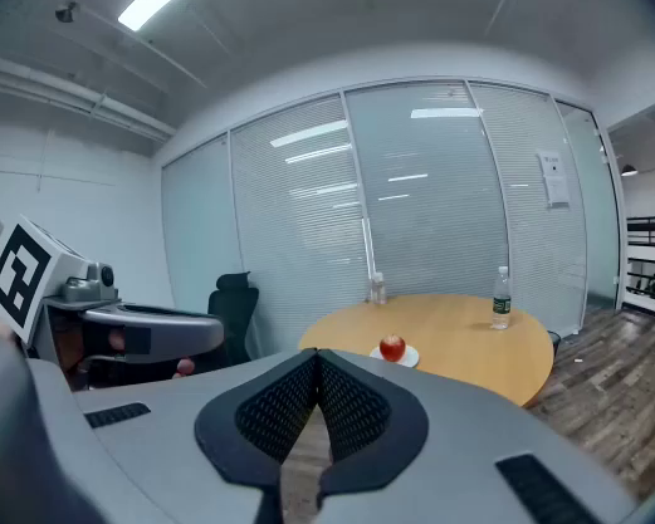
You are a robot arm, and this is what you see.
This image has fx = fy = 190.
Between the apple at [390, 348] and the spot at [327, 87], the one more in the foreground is the apple at [390, 348].
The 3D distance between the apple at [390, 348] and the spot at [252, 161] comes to 164.3 cm.
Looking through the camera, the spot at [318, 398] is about 9.8 cm away.
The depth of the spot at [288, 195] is 137.9 cm.
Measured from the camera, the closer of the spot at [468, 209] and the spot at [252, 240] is the spot at [468, 209].
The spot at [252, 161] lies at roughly 141.6 cm from the camera.
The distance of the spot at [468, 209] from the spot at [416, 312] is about 85.4 cm.
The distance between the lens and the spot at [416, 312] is 86.9 cm.
